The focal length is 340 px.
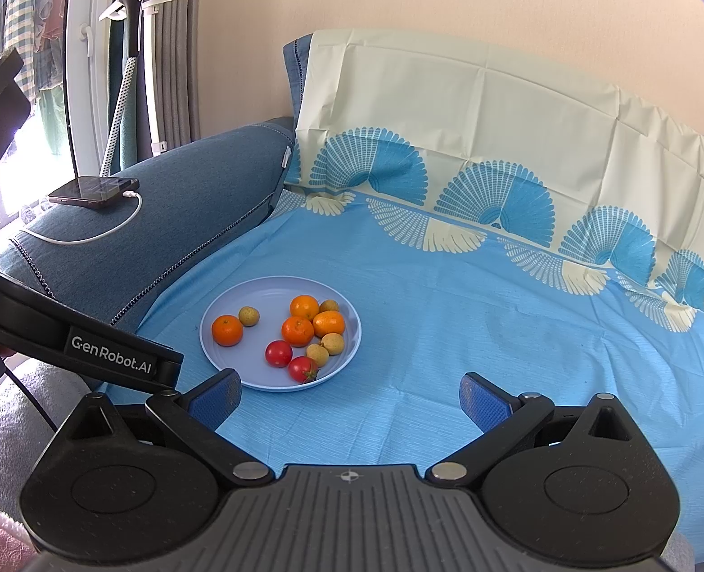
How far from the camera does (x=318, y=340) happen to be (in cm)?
39.6

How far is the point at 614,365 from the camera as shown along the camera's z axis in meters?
0.383

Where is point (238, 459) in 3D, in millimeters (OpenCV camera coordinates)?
(-24, 36, 61)

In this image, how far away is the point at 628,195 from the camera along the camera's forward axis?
0.528m

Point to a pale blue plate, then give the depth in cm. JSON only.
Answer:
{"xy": [219, 353], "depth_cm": 36.0}

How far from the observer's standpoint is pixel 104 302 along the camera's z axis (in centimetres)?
31.9

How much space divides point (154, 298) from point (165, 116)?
2.329 ft

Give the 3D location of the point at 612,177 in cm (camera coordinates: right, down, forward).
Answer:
(55.7, -23.6, 53.4)

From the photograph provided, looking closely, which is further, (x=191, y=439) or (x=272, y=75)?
(x=272, y=75)

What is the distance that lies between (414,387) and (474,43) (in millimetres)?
659

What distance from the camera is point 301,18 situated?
68.9 cm

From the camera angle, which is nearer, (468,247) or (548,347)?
(548,347)

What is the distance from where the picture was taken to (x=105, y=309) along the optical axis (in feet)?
1.051

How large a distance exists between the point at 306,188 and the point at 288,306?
36.9cm

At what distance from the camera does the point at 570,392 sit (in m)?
0.349

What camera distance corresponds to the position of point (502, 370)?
38.3 cm

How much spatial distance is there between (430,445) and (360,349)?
14.5cm
